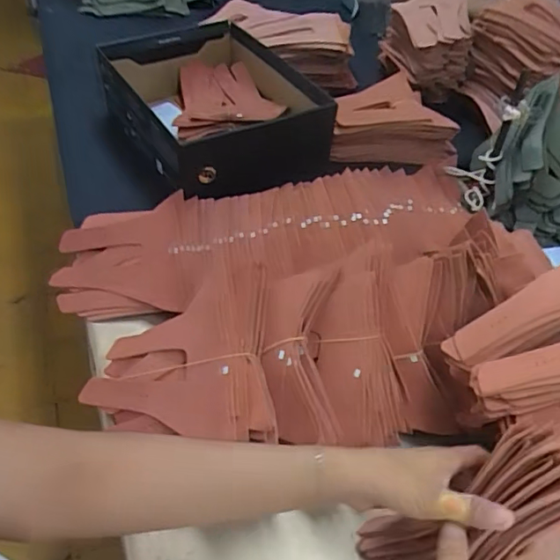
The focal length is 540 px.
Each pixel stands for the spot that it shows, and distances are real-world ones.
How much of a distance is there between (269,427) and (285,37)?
72.3 centimetres

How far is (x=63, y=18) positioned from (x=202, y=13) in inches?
11.74

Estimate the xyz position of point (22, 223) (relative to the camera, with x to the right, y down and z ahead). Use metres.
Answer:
(-0.891, -0.196, 1.872)

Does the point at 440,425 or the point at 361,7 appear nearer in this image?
the point at 440,425

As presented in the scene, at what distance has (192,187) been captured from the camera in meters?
0.766

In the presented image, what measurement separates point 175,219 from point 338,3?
81.1 cm

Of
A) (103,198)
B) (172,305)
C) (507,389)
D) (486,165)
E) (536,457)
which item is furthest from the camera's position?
(103,198)

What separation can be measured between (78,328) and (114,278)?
102.4 centimetres

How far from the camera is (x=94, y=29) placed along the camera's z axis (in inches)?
46.77

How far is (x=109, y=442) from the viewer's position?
0.410 metres

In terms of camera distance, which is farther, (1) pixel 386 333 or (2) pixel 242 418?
(1) pixel 386 333

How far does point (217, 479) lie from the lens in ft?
1.336

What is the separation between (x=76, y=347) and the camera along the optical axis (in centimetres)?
163.6

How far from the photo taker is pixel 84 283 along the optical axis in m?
0.685

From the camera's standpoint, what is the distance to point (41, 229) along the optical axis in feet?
6.015

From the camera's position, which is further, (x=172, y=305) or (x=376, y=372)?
(x=172, y=305)

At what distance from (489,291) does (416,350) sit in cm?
9.3

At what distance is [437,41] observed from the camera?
0.879 meters

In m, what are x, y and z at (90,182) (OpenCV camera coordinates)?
(-0.352, -0.181, 1.003)

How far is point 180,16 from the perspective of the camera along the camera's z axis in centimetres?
122.1

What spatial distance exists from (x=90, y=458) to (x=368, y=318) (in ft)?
0.910

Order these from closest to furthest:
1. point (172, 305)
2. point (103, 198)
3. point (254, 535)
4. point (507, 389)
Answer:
point (507, 389) < point (254, 535) < point (172, 305) < point (103, 198)

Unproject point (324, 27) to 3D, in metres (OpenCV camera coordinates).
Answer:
(0.079, -0.447, 0.955)
